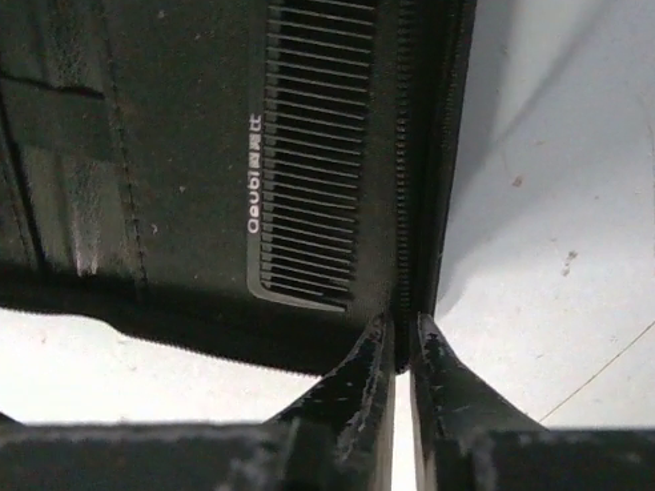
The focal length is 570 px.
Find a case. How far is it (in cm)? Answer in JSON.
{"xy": [169, 71], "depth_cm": 13.7}
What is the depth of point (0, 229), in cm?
17.0
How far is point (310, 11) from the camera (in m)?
0.124
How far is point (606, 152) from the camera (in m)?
0.137
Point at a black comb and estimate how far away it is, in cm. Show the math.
Position in the image: (313, 137)
Opposite edges: (260, 143), (365, 151)
Span in the image = √((365 − 260)² + (151 − 143)²) = 105 px
Physical span ≈ 2.6 cm
Depth = focal length × physical span ÷ span in the image = 570 × 2.6 ÷ 105 = 14.1 cm
